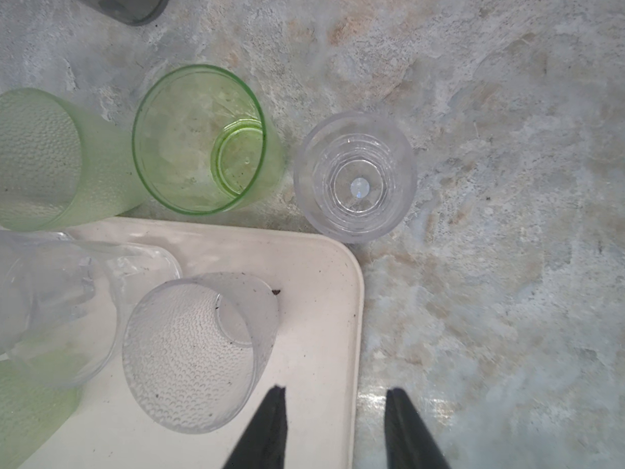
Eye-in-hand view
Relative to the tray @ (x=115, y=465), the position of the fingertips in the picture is higher.
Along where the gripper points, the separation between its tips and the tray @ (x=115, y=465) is 0.094 meters.
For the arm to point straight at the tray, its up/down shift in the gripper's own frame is 0.196 meters down.
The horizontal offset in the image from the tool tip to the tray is 0.168 meters to the left.
